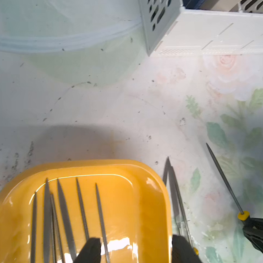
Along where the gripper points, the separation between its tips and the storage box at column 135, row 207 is 11.9 cm.
